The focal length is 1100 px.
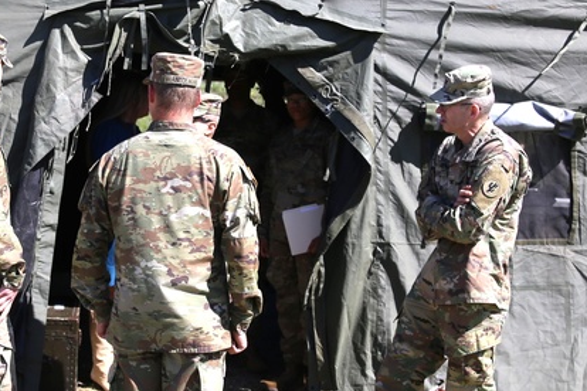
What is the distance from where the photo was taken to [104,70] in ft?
19.6

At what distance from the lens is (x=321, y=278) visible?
6.11 m

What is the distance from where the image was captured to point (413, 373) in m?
5.02

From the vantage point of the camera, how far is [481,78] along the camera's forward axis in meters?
4.75

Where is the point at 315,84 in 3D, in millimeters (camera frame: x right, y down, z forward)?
(115, -610, 6094)

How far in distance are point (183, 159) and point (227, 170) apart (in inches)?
6.5

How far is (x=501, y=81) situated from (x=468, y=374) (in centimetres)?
204

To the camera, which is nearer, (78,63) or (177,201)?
(177,201)

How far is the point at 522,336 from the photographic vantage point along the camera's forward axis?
6.21 metres

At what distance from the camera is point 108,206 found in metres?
4.06

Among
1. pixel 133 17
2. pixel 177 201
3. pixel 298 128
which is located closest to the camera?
pixel 177 201

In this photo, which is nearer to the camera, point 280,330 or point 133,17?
point 133,17

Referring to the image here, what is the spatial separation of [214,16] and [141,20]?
1.33 ft

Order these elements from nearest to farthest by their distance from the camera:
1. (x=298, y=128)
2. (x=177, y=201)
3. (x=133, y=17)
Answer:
1. (x=177, y=201)
2. (x=133, y=17)
3. (x=298, y=128)

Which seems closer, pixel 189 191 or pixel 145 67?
pixel 189 191

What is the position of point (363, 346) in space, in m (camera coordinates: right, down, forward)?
(0.38, 0.83, 6.13)

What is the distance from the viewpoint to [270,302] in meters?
8.36

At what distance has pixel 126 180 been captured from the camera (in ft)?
13.1

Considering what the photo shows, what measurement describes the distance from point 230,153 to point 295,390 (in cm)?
335

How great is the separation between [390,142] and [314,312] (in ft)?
3.37

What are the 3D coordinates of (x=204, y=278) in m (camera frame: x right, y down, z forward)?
(-0.32, 0.30, 4.00)

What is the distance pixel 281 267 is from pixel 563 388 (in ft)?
6.46

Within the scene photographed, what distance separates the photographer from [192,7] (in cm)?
596
